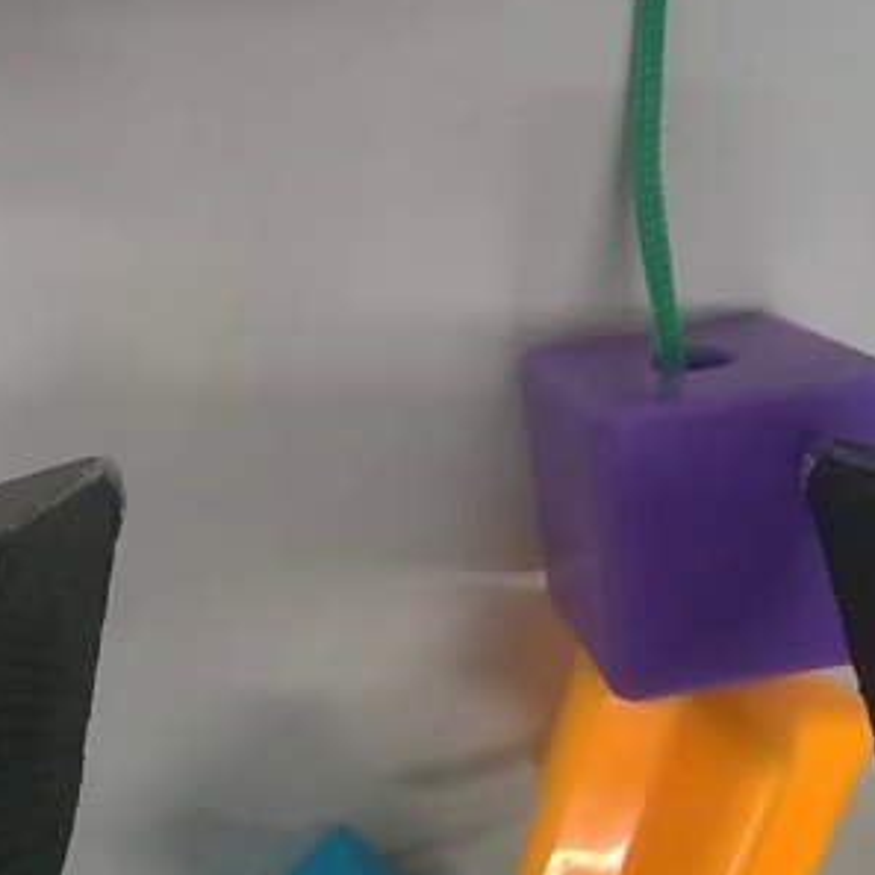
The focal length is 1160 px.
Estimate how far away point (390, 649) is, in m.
0.143
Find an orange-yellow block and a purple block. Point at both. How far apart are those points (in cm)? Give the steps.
Orange-yellow block: pixel (687, 817), depth ≈ 11.9 cm
Purple block: pixel (687, 573), depth ≈ 10.5 cm
Offset in the image plane ≈ 2.8 cm
Depth offset = 11.9 − 10.5 = 1.4 cm
Total distance = √(offset in the image plane² + depth offset²) = √(2.8² + 1.4²) = 3.1 cm
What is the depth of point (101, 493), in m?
0.096
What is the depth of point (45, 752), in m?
0.081
